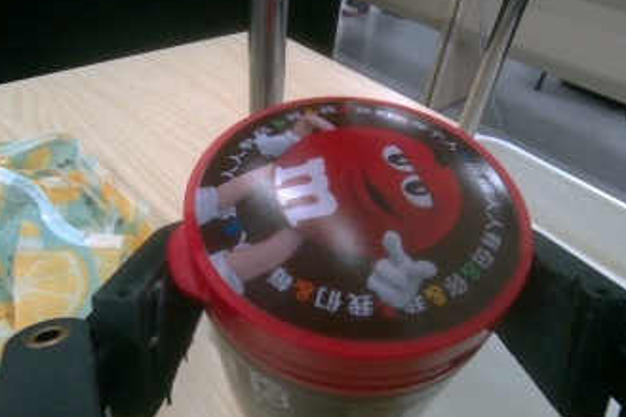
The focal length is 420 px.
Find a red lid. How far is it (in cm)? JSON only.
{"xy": [351, 248], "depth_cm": 7.2}
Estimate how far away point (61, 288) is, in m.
0.176
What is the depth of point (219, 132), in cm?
40.0
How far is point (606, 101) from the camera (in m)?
2.149
